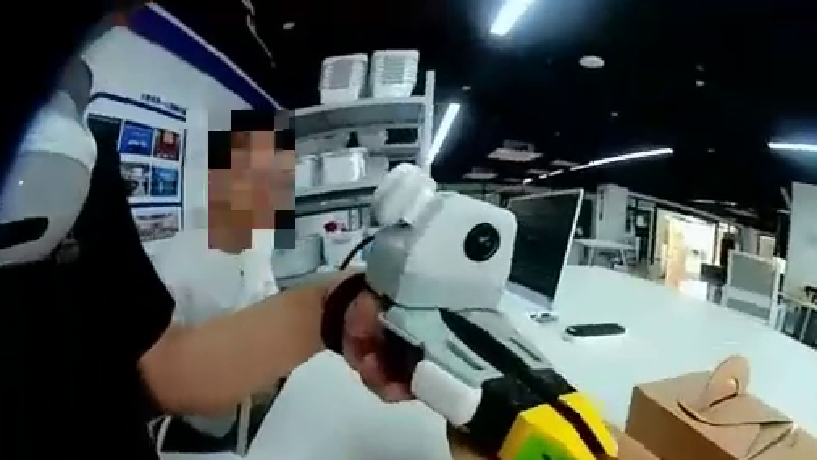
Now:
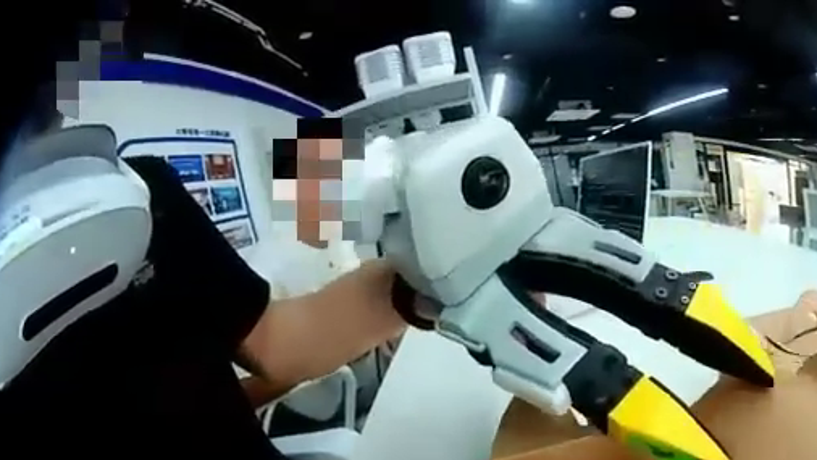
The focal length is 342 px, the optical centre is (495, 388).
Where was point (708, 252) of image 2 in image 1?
[623, 306]
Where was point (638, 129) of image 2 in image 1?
[575, 178]
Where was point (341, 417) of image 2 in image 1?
[234, 436]
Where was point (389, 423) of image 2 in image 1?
[269, 459]
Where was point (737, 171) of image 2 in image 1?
[664, 228]
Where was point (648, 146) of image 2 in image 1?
[579, 194]
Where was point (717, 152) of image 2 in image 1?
[648, 208]
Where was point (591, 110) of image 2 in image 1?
[533, 153]
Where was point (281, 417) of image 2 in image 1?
[176, 430]
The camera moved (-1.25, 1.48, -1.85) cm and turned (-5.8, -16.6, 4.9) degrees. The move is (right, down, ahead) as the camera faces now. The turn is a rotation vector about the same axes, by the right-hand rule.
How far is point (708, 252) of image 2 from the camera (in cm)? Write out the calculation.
In image 1: (623, 306)
Lens distortion: too large to triangulate
Depth ~ 67.2 cm
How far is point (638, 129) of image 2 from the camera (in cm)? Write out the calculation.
In image 1: (575, 178)
Lens distortion: too large to triangulate
Depth ~ 383.1 cm
